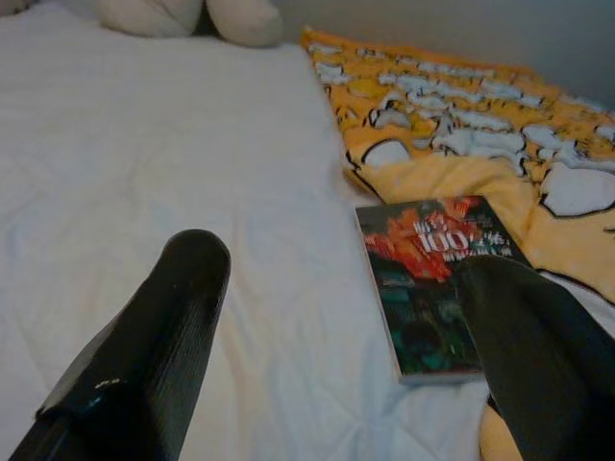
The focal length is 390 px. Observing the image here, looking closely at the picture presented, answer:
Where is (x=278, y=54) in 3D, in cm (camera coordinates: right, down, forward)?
(-8.1, -43.5, 95.7)

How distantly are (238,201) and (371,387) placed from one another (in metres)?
0.235

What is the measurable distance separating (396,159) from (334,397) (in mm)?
312

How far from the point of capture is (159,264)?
84mm

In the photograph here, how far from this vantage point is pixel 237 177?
0.456 m

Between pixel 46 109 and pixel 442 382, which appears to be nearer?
pixel 442 382

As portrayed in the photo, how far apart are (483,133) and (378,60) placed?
455mm

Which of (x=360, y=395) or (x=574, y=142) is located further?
(x=574, y=142)

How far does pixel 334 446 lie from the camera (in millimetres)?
235

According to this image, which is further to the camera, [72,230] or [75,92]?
[75,92]

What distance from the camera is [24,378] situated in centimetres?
23.3

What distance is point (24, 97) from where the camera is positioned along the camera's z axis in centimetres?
55.8

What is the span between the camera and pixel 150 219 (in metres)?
0.369

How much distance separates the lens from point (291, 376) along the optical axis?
0.847 feet

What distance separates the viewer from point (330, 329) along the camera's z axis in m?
0.289

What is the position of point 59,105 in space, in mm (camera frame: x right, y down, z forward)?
(-360, -180, 554)

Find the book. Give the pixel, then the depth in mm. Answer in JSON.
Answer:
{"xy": [427, 283], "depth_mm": 323}

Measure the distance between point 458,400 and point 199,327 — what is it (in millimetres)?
235
